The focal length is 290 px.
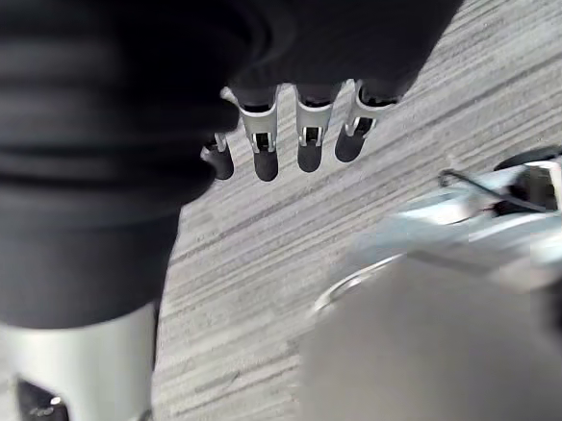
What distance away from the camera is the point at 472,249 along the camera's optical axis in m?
0.167

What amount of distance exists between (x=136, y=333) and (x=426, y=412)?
120 millimetres

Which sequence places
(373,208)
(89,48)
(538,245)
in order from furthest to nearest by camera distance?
(373,208)
(538,245)
(89,48)

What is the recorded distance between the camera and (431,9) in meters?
0.075

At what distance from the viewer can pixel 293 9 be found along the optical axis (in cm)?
6.2

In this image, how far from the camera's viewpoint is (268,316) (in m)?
0.535

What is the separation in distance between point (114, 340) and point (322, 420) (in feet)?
0.419

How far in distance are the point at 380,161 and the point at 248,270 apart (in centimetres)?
31.0

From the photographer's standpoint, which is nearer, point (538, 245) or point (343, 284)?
point (538, 245)

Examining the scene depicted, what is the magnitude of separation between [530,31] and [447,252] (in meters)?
0.517

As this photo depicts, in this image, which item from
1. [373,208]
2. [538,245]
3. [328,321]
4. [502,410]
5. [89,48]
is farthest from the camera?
[373,208]

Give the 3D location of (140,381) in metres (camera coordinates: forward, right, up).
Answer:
(0.071, -0.036, -0.043)

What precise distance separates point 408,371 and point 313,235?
398 mm

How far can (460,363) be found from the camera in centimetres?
12.4

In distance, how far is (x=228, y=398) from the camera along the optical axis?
0.539 meters

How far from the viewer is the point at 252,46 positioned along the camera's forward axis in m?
0.064

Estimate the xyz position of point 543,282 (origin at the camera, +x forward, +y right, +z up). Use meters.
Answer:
(0.132, 0.119, -0.033)

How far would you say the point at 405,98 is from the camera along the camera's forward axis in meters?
0.512

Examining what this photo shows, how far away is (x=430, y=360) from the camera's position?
0.131 metres

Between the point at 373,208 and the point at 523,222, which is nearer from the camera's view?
the point at 523,222

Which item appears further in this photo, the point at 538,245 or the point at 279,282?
the point at 279,282

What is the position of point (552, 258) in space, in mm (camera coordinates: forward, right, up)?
(140, 130, -23)

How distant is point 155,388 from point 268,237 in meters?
0.404
